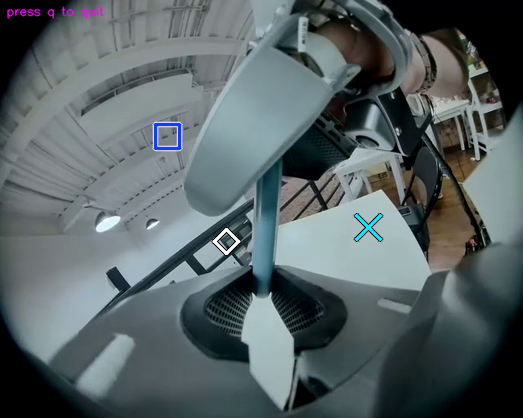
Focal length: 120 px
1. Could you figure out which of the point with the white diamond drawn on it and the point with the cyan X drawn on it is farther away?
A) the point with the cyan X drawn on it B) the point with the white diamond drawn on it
B) the point with the white diamond drawn on it
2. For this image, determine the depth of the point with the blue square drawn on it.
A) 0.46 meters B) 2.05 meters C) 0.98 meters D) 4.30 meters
B) 2.05 meters
